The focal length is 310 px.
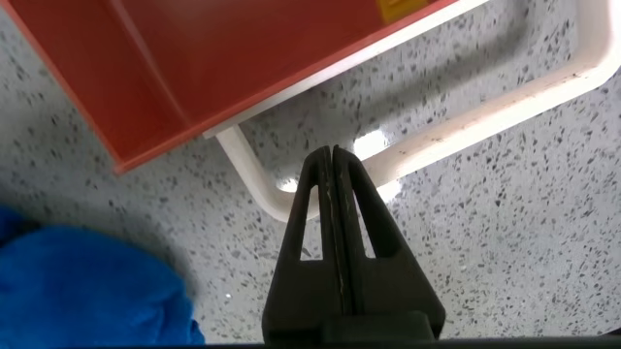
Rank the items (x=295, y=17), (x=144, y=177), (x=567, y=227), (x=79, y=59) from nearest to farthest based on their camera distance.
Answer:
(x=79, y=59) < (x=295, y=17) < (x=144, y=177) < (x=567, y=227)

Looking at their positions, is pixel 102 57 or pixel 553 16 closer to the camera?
pixel 102 57

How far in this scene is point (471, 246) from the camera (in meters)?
0.185

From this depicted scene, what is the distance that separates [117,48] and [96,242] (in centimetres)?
8.8

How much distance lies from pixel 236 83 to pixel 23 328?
0.124 meters

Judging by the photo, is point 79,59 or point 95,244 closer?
point 79,59

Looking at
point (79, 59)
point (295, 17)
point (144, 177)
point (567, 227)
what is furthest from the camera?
point (567, 227)

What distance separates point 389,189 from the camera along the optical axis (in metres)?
0.168

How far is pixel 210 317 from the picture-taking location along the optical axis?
0.185m

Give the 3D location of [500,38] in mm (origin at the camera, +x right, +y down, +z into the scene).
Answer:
(92, -64, 146)

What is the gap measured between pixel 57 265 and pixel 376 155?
0.141 m

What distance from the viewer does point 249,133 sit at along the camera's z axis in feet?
0.494

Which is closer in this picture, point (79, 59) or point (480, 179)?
point (79, 59)

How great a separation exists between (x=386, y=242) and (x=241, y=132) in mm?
86

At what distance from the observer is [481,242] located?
0.184m

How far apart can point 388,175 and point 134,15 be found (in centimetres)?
12.4

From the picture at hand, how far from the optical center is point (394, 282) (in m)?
0.073

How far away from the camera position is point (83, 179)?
15.1cm

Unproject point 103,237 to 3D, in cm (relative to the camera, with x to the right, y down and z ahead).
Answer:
(-9.8, 3.1, 15.1)

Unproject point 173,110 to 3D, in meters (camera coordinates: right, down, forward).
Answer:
(-0.058, -0.028, 0.139)

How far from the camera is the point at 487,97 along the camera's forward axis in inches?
6.11

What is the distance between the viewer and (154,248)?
0.166 meters

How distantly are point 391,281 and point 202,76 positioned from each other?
113 millimetres
